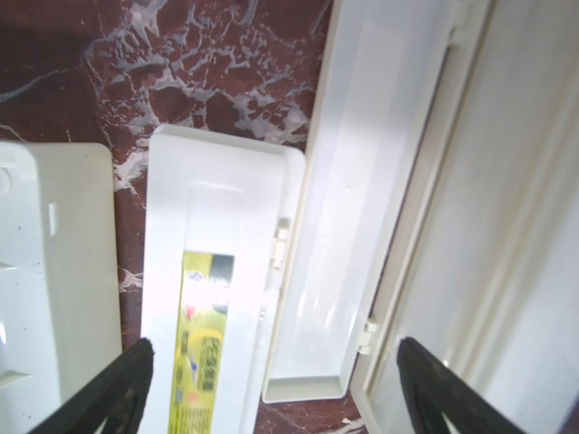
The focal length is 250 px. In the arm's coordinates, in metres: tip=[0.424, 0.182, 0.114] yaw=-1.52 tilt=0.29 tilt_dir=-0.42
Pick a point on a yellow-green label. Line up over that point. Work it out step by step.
Yellow-green label: at (207, 270)
Going straight down, the gripper lands at: (262, 273)
Error right in the image ≈ -0.034 m
Error up in the image ≈ 0.004 m
Image right, in the arm's axes = (cos(yaw), sin(yaw)) = (cos(-1.52), sin(-1.52)) = (0.051, -0.999)
Image up, in the arm's axes = (-sin(yaw), cos(yaw)) = (0.999, 0.051)
Move = error right × image right + error up × image up = -0.034 × (0.051, -0.999) + 0.004 × (0.999, 0.051) = (0.002, 0.034) m
New position = tip + move = (0.424, 0.182) + (0.002, 0.034) = (0.426, 0.216) m
Distance to move = √(0.002² + 0.034²) = 0.034 m
Lined up to begin with (within 0.02 m)? 0.034 ≥ 0.02, so no
